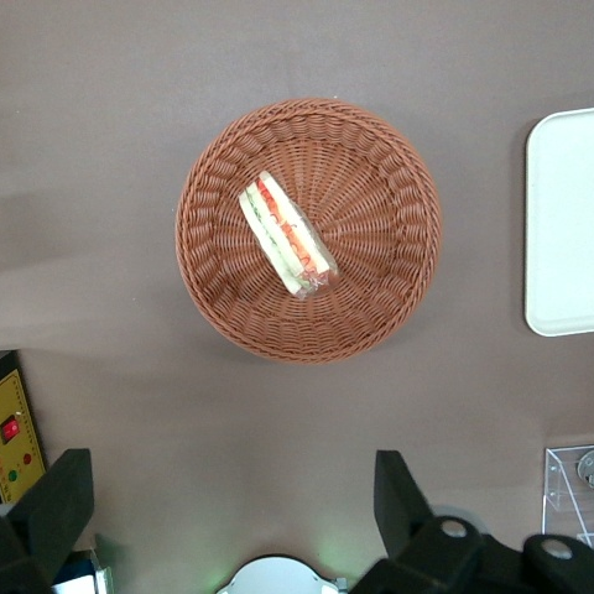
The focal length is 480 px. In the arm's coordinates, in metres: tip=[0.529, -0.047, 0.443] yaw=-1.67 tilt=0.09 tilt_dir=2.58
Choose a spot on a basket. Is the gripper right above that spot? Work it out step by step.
Basket: pixel (353, 173)
Where the gripper would land: (275, 258)
Error right in the image ≈ 0.090 m
Error up in the image ≈ 0.100 m
Image right, in the arm's axes = (cos(yaw), sin(yaw)) = (cos(-1.67), sin(-1.67)) = (-0.099, -0.995)
Image up, in the arm's axes = (-sin(yaw), cos(yaw)) = (0.995, -0.099)
Move = error right * image right + error up * image up = 0.090 * (-0.099, -0.995) + 0.100 * (0.995, -0.099) = (0.091, -0.099) m
New position = tip + move = (0.529, -0.047) + (0.091, -0.099) = (0.620, -0.146) m
Distance to move = sqrt(0.091^2 + (-0.099)^2) = 0.134 m
Lined up (within 0.02 m)? 0.134 >= 0.02, so no
